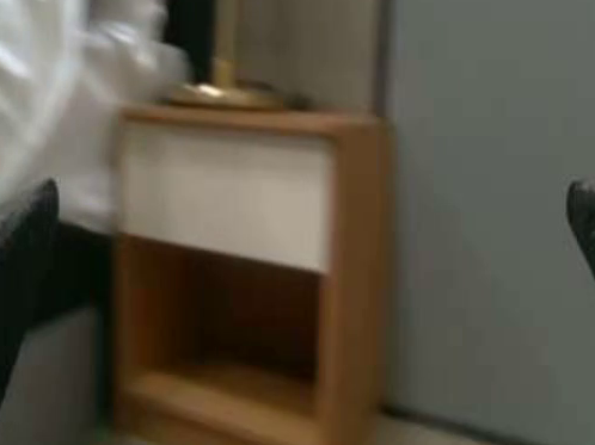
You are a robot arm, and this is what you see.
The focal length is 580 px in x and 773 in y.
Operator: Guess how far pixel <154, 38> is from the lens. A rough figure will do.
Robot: Approximately 100 cm
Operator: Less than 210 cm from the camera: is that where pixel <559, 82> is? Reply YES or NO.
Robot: YES
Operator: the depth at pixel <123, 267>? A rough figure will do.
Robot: Approximately 99 cm
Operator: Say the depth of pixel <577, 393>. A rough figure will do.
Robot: Approximately 97 cm
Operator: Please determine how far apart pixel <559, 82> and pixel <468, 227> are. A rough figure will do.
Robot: Approximately 22 cm
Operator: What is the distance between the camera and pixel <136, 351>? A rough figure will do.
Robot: Approximately 103 cm
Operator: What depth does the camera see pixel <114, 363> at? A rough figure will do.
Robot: Approximately 101 cm
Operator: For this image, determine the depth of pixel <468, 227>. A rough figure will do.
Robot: Approximately 101 cm
